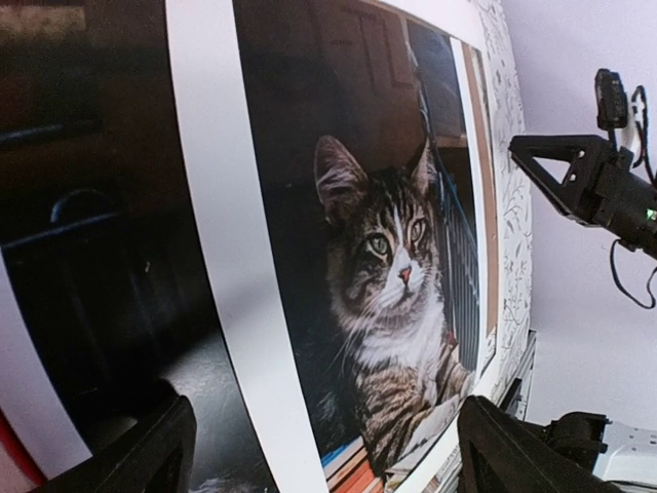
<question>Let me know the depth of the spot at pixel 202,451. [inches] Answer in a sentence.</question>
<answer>From where the picture was taken, the spot at pixel 202,451 is about 4 inches away.</answer>
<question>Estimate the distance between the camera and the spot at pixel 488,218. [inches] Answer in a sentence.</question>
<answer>Measured from the camera, the spot at pixel 488,218 is 11 inches away.</answer>
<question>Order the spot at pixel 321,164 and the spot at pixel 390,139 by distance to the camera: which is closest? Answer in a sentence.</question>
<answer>Of the spot at pixel 321,164 and the spot at pixel 390,139, the lower depth value goes to the spot at pixel 321,164.</answer>
